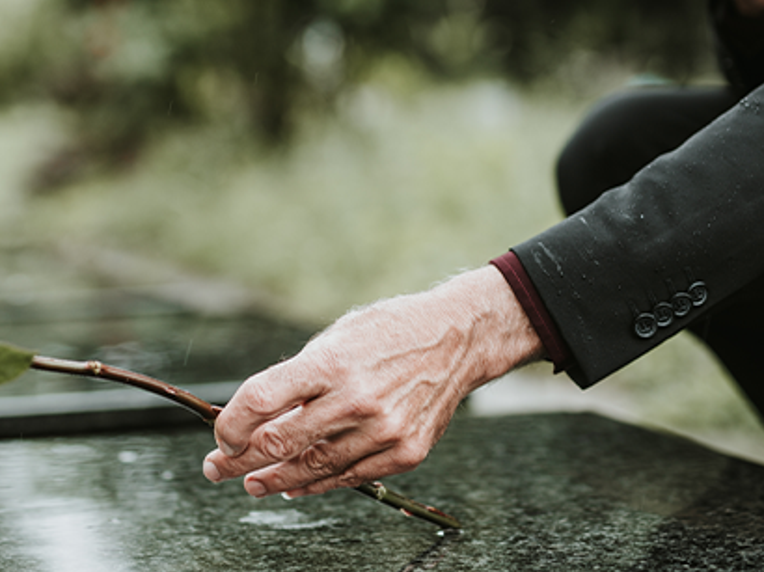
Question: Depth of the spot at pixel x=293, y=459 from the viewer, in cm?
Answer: 74.7 cm

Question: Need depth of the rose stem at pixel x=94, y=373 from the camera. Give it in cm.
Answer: 76.4 cm

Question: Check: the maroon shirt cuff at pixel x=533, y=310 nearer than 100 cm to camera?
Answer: yes

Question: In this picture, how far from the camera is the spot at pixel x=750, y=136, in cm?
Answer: 78.4 cm

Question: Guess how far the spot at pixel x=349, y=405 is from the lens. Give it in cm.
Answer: 72.2 cm

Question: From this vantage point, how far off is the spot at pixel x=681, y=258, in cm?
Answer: 77.3 cm

